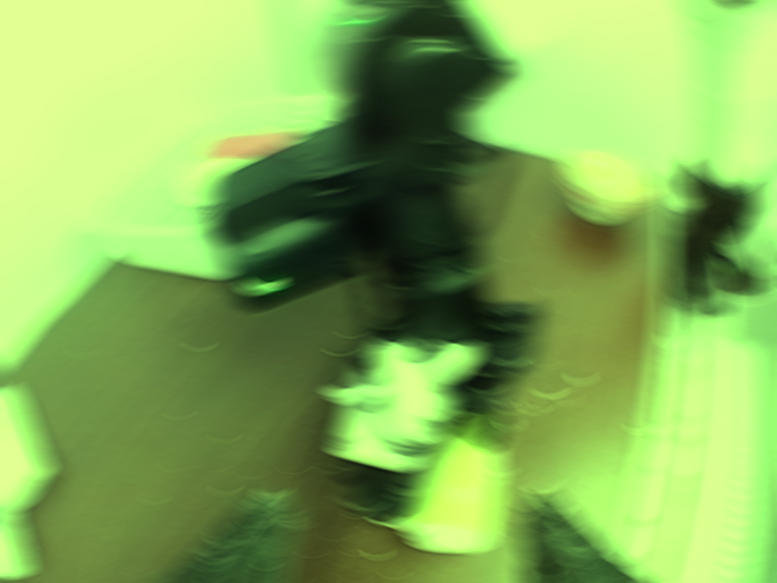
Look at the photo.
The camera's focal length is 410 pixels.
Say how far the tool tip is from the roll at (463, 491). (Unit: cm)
~15.7 centimeters.
